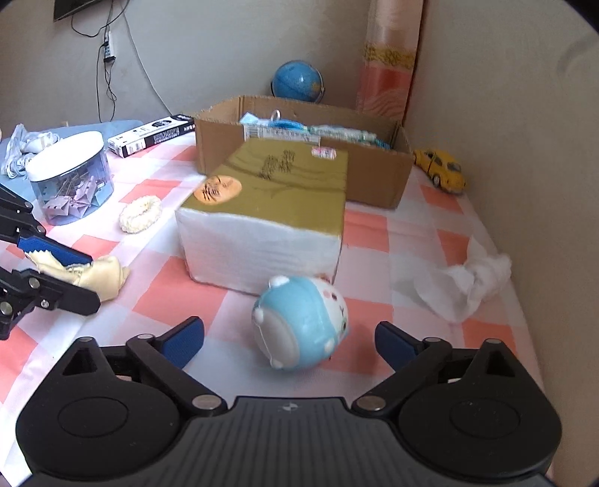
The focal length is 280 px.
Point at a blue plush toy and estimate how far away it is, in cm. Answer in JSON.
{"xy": [300, 317], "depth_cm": 12.0}
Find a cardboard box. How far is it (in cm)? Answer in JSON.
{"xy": [267, 214], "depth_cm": 14.8}
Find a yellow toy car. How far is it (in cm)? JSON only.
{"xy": [441, 168], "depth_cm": 33.2}
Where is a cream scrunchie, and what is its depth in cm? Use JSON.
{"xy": [142, 212], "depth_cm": 22.9}
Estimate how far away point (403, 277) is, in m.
0.204
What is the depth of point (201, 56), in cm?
102.6
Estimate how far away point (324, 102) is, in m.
1.110
